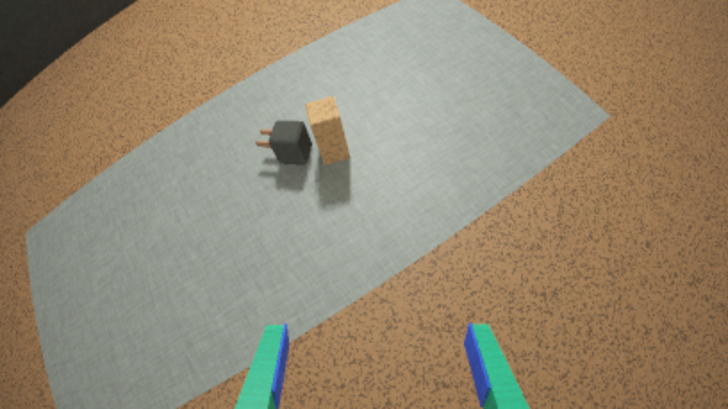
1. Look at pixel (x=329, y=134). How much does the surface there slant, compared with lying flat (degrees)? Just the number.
90
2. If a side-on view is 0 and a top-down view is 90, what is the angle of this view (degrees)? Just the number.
61
